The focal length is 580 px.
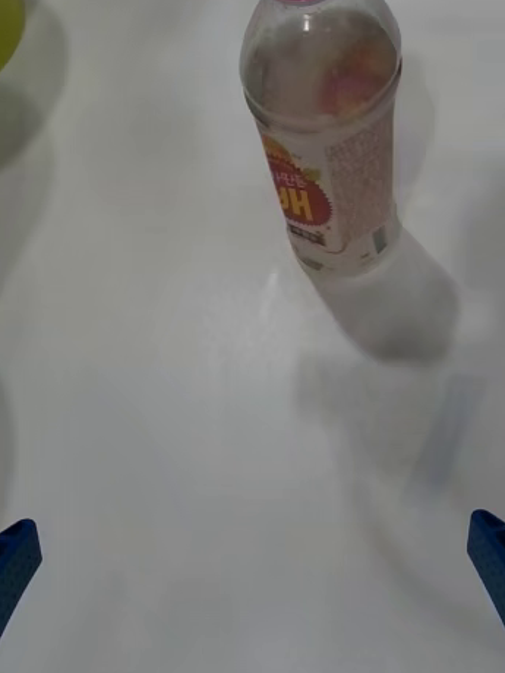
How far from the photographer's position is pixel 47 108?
1.568ft

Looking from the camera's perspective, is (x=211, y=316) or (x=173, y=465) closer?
(x=173, y=465)

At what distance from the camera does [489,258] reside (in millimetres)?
353

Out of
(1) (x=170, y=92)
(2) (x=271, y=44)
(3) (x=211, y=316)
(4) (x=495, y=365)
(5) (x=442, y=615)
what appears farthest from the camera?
(1) (x=170, y=92)

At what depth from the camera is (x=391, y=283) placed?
14.22 inches

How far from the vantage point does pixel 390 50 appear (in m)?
0.231

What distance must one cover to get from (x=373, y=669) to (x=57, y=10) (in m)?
0.561

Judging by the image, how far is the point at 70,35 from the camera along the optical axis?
50.2 centimetres

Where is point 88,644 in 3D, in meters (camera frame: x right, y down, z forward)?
(-0.095, 0.179, 0.323)

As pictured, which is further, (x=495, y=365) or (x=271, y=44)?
(x=495, y=365)

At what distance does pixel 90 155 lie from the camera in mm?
450

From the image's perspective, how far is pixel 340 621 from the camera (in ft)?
0.982

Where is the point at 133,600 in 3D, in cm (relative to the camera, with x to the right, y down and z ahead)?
(-6.9, 15.4, 32.6)

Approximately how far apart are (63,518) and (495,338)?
0.284 meters

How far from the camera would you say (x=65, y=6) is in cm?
51.6

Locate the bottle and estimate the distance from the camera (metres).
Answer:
[321,117], 0.236 metres

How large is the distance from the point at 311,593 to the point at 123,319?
0.212m

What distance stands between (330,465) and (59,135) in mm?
335
